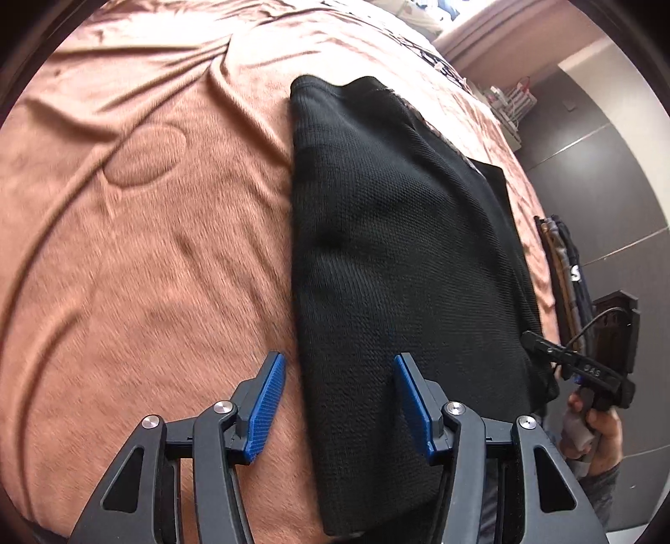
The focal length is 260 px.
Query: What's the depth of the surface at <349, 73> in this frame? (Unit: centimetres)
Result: 24.7 cm.
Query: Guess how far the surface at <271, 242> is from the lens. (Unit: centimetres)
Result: 13.0 cm.
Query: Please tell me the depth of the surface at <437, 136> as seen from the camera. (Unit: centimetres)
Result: 22.1 cm.
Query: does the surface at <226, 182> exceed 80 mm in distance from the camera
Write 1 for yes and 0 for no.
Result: 1
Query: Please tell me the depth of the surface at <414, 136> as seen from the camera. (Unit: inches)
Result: 7.1 in.
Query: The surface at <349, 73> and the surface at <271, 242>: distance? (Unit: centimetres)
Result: 28.8 cm.
